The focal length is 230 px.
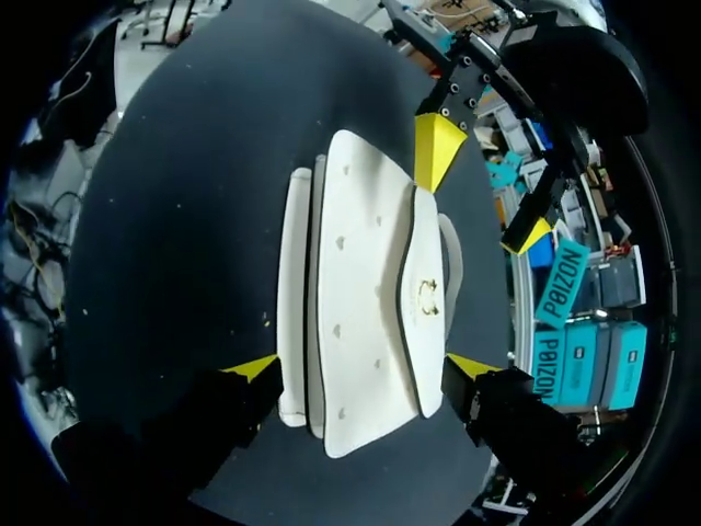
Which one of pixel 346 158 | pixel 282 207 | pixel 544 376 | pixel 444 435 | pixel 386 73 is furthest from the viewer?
pixel 544 376

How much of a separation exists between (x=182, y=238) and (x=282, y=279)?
0.077 meters

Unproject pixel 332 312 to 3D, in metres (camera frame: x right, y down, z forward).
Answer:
(-0.016, 0.021, 0.123)

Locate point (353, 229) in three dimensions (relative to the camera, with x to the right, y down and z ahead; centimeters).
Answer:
(-0.6, -2.6, 14.0)

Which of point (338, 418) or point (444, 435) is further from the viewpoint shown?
point (444, 435)

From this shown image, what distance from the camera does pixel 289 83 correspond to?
179mm

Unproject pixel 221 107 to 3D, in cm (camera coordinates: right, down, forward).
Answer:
(-12.0, -14.0, 13.3)

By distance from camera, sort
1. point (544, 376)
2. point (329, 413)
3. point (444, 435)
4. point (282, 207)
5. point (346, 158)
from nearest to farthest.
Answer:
point (329, 413)
point (346, 158)
point (282, 207)
point (444, 435)
point (544, 376)

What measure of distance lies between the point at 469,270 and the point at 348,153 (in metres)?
0.287

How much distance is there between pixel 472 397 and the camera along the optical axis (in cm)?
7.0

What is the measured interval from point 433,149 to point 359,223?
64 mm

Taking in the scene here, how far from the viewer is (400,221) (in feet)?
0.559

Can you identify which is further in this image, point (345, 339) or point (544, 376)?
point (544, 376)

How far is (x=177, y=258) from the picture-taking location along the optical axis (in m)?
0.112

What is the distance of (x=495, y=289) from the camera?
42.9 cm

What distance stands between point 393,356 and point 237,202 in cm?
15.4

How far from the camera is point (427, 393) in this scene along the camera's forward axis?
164mm

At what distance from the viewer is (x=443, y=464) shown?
0.839ft

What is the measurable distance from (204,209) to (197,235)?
0.018 meters

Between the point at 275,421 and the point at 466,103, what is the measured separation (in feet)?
0.766

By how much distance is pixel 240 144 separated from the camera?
5.71 inches

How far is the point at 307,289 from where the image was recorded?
0.161 meters

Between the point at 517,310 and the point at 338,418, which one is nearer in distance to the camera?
the point at 338,418
